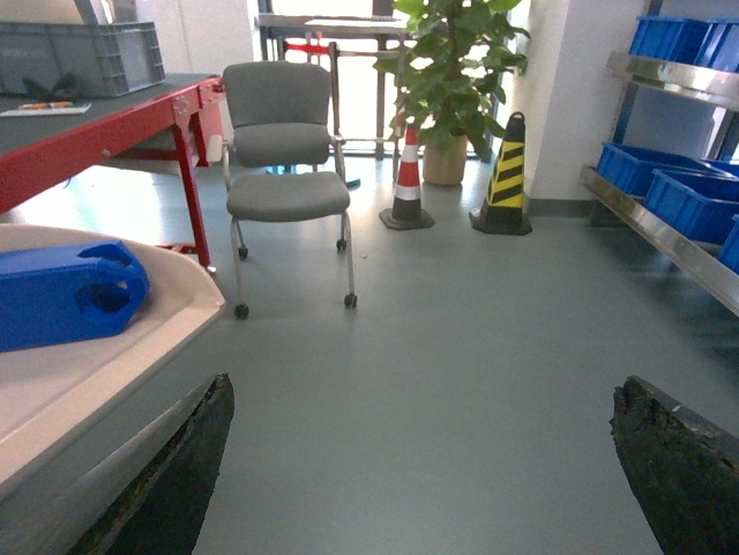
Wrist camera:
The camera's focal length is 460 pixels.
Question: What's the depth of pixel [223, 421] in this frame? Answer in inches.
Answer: 3.7 inches

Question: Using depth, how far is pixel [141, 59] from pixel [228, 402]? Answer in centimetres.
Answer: 212.6 centimetres

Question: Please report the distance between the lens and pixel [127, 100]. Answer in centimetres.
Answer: 162.8 centimetres

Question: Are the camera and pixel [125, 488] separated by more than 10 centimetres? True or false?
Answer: False

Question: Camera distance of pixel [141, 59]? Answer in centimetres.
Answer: 179.4 centimetres

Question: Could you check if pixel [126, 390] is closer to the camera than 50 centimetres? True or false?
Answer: True

